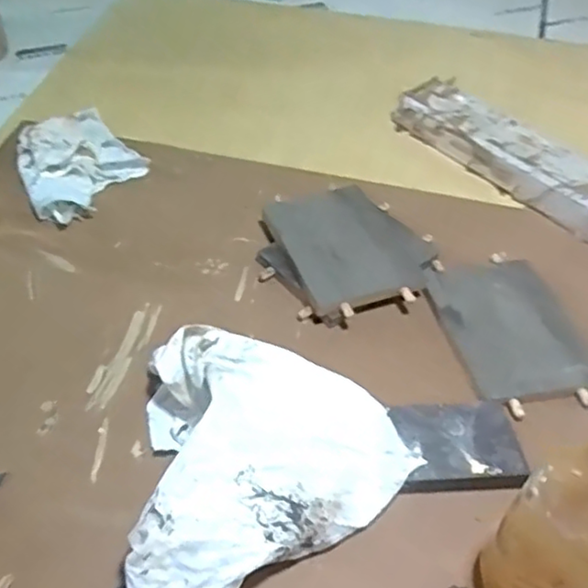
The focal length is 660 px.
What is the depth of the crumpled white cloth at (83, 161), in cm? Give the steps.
Endpoints: (36, 216), (147, 158)
Physical size ~ 15.3 cm
Size in pixels = sqrt((147 - 36)**2 + (216 - 158)**2) = 125 px
Depth = focal length * physical size / size in pixels = 660 * 15.3 / 125 = 80.8 cm
